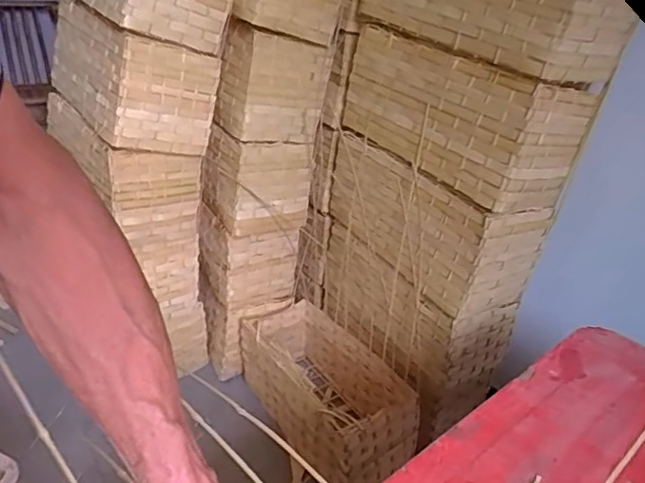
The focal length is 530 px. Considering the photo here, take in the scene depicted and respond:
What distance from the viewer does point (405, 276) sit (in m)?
1.040

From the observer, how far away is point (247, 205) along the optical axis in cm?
108.9

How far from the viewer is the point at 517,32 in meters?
0.753

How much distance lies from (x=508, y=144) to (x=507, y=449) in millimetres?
440

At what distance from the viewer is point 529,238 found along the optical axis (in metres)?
0.927

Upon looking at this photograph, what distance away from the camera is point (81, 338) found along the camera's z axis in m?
0.306

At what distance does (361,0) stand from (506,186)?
1.604 feet

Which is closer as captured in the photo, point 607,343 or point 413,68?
point 607,343

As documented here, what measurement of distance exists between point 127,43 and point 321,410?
0.735 metres

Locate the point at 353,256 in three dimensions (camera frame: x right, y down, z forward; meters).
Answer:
(0.068, 0.032, 1.172)

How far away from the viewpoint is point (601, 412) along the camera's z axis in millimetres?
607

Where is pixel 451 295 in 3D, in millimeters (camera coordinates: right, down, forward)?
(226, 94, 934)

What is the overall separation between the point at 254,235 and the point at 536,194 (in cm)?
57.8

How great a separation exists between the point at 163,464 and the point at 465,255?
0.666m

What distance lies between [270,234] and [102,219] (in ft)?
2.821

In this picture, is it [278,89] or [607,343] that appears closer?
[607,343]

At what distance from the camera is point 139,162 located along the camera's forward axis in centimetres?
99.2

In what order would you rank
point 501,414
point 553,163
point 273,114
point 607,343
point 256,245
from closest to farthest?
point 501,414, point 607,343, point 553,163, point 273,114, point 256,245

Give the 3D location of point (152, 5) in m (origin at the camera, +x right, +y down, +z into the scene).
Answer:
(-0.279, -0.389, 0.876)

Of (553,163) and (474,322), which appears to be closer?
(553,163)

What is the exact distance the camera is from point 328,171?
1.197 metres

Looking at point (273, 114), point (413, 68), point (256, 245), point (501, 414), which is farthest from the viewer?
point (256, 245)

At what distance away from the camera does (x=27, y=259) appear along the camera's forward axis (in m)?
0.296
